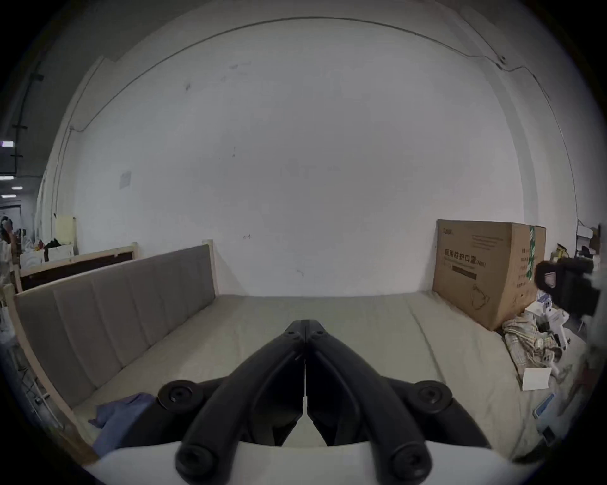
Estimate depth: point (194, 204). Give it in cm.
109.2 cm
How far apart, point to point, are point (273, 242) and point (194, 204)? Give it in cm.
64.3 cm
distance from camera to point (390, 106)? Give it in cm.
89.6 cm
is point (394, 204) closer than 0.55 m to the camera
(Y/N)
N
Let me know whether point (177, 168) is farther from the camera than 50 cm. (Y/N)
Y
